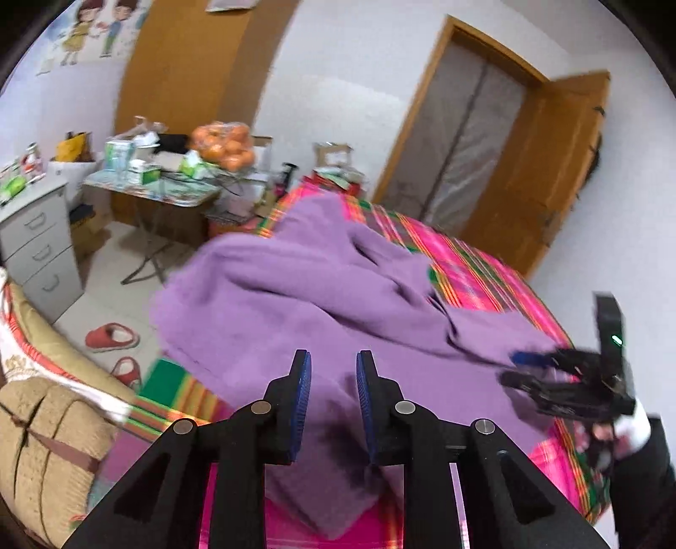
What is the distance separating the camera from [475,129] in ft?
5.008

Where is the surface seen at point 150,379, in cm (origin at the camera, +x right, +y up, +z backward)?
(-13.0, -6.3, -14.0)

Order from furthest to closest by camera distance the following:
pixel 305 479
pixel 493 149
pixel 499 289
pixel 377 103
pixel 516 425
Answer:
pixel 493 149, pixel 377 103, pixel 499 289, pixel 516 425, pixel 305 479

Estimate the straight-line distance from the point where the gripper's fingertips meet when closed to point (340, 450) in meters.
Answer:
0.059

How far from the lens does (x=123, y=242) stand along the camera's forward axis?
120.1 cm

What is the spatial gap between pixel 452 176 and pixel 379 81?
3.072 feet

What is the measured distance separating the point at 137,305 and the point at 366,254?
1140 millimetres

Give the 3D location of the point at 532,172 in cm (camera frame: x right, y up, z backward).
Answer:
(118.2, 71.1, -112.1)

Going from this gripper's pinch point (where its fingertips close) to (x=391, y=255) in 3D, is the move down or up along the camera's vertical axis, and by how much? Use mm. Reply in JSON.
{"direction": "up", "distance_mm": 79}

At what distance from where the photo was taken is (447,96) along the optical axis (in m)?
1.415

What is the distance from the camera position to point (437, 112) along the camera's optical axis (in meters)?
1.504

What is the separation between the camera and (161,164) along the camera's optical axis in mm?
753

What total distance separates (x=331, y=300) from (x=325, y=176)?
137.9cm

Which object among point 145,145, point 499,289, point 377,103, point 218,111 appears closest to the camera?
point 499,289

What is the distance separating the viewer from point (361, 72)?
1.221 m

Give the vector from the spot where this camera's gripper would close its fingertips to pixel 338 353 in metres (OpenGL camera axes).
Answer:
(0.002, -0.009, -0.049)

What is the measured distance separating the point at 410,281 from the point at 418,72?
5.615 feet

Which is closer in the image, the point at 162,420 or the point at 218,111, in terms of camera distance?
the point at 162,420

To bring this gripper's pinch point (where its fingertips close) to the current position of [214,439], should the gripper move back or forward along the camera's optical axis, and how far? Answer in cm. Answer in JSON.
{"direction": "back", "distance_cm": 6.7}

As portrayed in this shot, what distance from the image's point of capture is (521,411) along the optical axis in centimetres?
20.5

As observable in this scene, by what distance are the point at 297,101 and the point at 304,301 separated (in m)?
1.732

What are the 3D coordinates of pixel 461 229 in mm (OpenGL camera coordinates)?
(1076, 518, -2015)

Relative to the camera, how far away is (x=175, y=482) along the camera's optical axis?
41 millimetres

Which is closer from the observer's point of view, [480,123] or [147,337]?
[147,337]

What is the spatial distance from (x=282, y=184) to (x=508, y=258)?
1.490 m

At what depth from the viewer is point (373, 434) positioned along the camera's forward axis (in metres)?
0.070
